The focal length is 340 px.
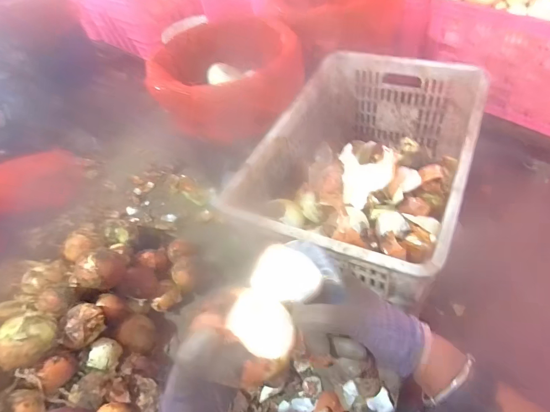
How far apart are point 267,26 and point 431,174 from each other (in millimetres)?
550

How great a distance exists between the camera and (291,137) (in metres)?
0.699

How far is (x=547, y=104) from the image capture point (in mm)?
873

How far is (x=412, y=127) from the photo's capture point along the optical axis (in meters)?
0.846

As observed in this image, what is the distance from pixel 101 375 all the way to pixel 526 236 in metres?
1.082

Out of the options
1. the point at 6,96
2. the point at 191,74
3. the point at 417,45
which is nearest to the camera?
the point at 191,74

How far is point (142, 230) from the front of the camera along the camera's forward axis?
1033 mm

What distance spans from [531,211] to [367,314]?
34.17 inches

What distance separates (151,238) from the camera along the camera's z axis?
3.399 ft

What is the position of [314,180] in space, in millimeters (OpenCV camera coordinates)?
(76, -47, 637)

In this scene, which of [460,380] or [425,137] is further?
[425,137]

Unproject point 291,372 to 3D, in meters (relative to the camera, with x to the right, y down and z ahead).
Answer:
(0.037, 0.364, 0.742)

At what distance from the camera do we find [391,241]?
527 millimetres

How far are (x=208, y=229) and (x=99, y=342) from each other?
43.5 centimetres

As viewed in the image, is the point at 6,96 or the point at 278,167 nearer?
the point at 278,167

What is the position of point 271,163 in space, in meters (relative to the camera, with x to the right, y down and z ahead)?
(-0.005, -0.083, 0.669)

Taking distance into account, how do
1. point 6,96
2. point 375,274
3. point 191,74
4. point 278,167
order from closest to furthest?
point 375,274
point 278,167
point 191,74
point 6,96

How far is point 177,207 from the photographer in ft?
3.776

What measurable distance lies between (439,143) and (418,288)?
1.629ft

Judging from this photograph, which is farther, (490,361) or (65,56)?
(65,56)

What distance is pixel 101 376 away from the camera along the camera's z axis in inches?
27.58

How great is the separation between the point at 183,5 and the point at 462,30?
1.119 metres

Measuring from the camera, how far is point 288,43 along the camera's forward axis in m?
0.718
